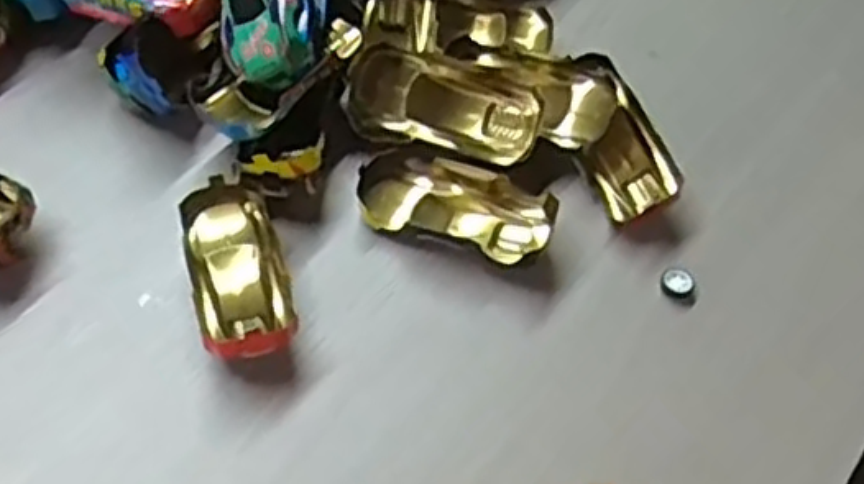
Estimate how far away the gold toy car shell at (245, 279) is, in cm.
31.6
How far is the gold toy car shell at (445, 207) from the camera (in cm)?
33.8
